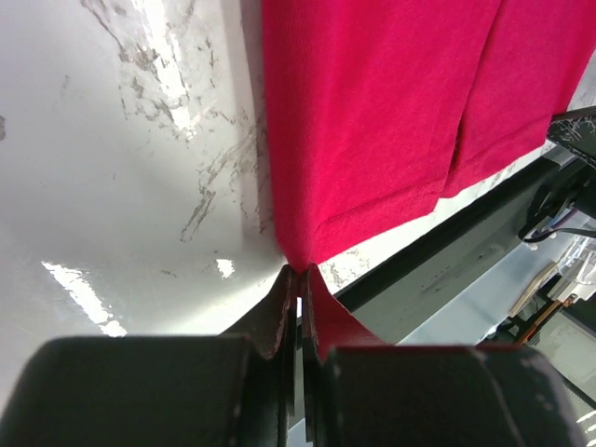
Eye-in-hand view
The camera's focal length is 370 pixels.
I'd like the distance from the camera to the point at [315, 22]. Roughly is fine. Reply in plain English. Relative to the camera, the point at [315, 22] sits at a depth of 86 millimetres.
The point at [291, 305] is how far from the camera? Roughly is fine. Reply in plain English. The distance from the camera to the point at [291, 305] is 102 millimetres.
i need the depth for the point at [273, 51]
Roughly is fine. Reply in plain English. The camera is separated from the point at [273, 51] by 89 millimetres.
